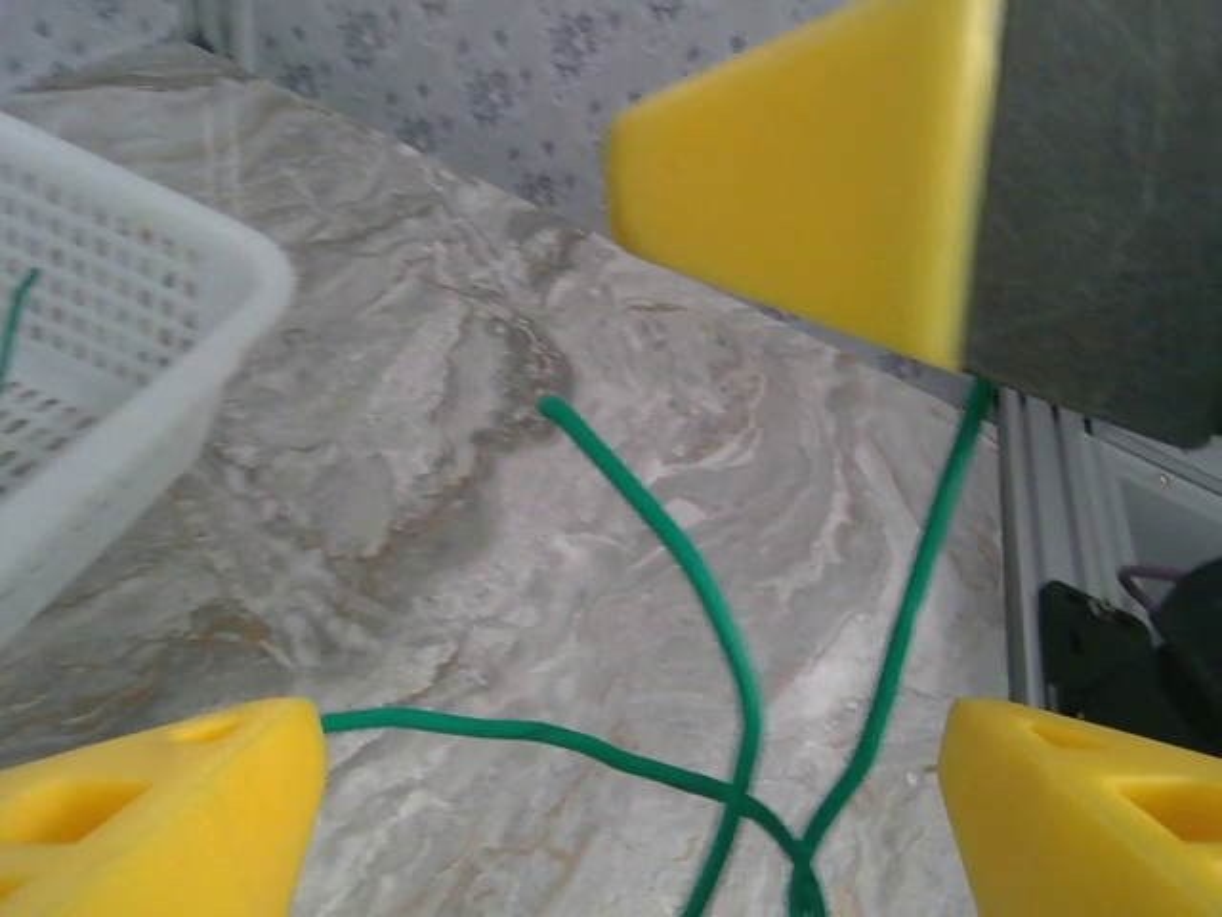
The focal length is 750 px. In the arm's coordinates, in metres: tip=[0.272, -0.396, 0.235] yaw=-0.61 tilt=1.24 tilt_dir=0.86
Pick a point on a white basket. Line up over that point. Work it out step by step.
White basket: pixel (155, 295)
Going straight down, the gripper lands: below the image
Error right in the image ≈ -0.169 m
Error up in the image ≈ 0.227 m
Image right, in the arm's axes = (cos(yaw), sin(yaw)) = (cos(-0.61), sin(-0.61)) = (0.820, -0.573)
Image up, in the arm's axes = (-sin(yaw), cos(yaw)) = (0.573, 0.820)
Move = error right · image right + error up · image up = -0.169 · (0.820, -0.573) + 0.227 · (0.573, 0.820) = (-0.009, 0.283) m
New position = tip + move = (0.272, -0.396) + (-0.009, 0.283) = (0.263, -0.113) m
Length of the move = √((-0.009)² + 0.283²) = 0.283 m
Already lined up (within 0.02 m)? 0.283 ≥ 0.02, so no
